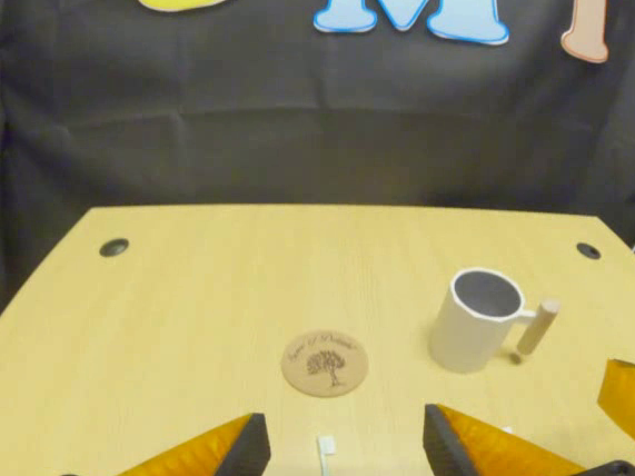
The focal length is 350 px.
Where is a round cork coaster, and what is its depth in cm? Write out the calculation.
Position in the image: (325, 356)
Edge pixels: (281, 363), (367, 363)
Apparent size = 367 − 281 = 86 px
True size ≈ 9.2 cm
Depth = focal length × true size / apparent size = 350 × 9.2 / 86 = 37.4 cm
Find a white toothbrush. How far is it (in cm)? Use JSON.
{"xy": [325, 439], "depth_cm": 28.3}
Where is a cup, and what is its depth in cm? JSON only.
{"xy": [484, 293], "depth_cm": 37.6}
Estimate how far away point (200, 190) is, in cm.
75.9
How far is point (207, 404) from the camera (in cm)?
30.4
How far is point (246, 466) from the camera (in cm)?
9.8
